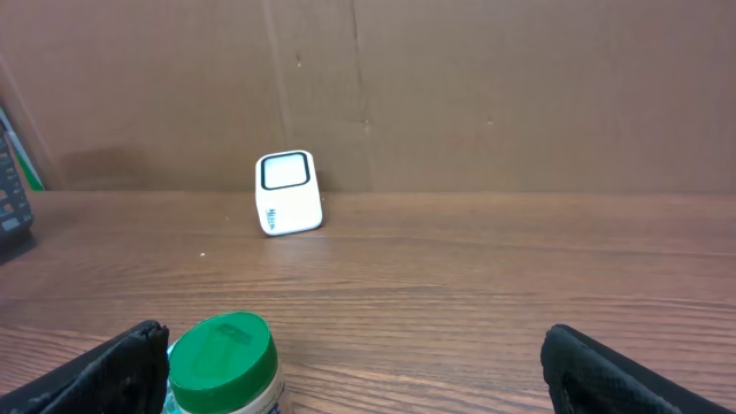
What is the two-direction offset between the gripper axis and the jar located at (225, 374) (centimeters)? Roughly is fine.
Left 8 cm / down 11 cm

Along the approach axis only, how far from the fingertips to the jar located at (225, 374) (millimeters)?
86 mm

